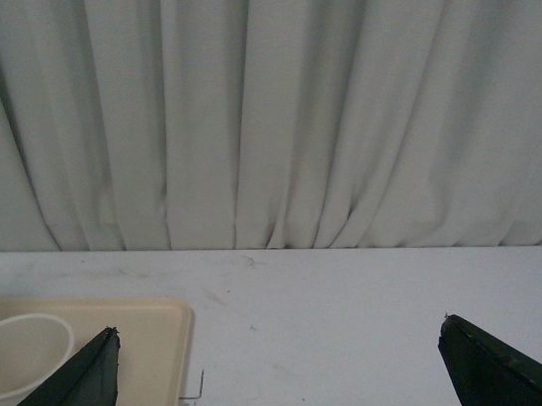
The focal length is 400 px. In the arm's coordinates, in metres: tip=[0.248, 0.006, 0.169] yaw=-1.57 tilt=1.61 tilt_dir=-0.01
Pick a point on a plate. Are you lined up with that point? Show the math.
Plate: pixel (152, 396)
Spot straight below the gripper: below the image
Gap right in the image ≈ -0.090 m
Gap up in the image ≈ 0.196 m
Image right, in the arm's axes = (cos(yaw), sin(yaw)) = (cos(-1.57), sin(-1.57)) = (0.001, -1.000)
Image up, in the arm's axes = (-sin(yaw), cos(yaw)) = (1.000, 0.001)
Move = gap right × image right + gap up × image up = -0.090 × (0.001, -1.000) + 0.196 × (1.000, 0.001) = (0.196, 0.090) m
New position = tip + move = (0.248, 0.006) + (0.196, 0.090) = (0.444, 0.096) m
Length of the move = √(0.196² + 0.090²) = 0.216 m
Lined up (within 0.02 m)? 0.216 ≥ 0.02, so no
